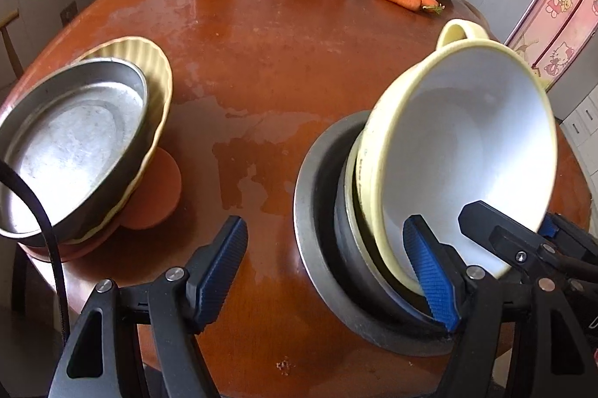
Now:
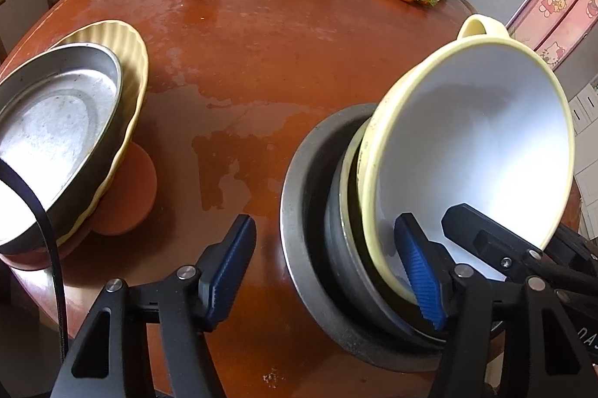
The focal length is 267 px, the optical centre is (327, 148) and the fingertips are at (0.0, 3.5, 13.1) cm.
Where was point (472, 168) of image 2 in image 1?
[468, 170]
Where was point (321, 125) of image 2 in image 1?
[328, 131]
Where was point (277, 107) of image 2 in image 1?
[289, 116]
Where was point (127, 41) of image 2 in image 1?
[150, 56]
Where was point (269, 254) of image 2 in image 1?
[284, 249]
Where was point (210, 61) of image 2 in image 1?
[226, 74]
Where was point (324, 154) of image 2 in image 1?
[331, 157]
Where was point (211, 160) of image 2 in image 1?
[230, 164]
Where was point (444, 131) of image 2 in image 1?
[441, 130]
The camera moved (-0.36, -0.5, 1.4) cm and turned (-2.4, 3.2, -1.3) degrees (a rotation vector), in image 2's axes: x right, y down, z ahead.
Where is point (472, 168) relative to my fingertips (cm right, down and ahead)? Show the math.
Same point in image 1: (468, 170)
Lens distortion: large, but it mostly cancels out here
Without the rotation = (468, 170) rotated by (2.4, -3.2, 1.3) degrees = (449, 161)
Shift in x = 449 - 472 = -23 px
Pixels from centre = 449 - 327 = 122 px
Depth = (focal length * move right - pixels from centre * move ahead) / shift = (267 * (-0.36) - 122 * 1.4) / (-23) = (-96.12 - 170.8) / (-23) = -266.92 / (-23) = 11.6 cm
Right of the camera ≈ 7.0 cm
Down from the camera ≈ 0.9 cm
From the fingertips = (right, down, depth) - fingertips = (7.0, 0.9, 11.6) - (0.0, 3.5, 13.1) = (7.0, -2.6, -1.5) cm
Between the fingers? no
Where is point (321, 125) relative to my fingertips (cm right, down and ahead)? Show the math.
Same point in image 1: (328, 131)
Lens distortion: small
Without the rotation = (328, 131) rotated by (2.4, -3.2, 1.3) degrees = (314, 120)
Shift in x = 314 - 321 = -7 px, too small to triangulate
Depth ≈ 13.2 cm
Right of the camera = (x - centre x) * depth / focal length = (321 - 327) * 13.2 / 267 = -0.3 cm
Down from the camera = (y - centre y) * depth / focal length = (125 - 148) * 13.2 / 267 = -1.1 cm
From the fingertips = (right, down, depth) - fingertips = (-0.3, -1.1, 13.2) - (0.0, 3.5, 13.1) = (-0.3, -4.6, 0.1) cm
Between the fingers? no
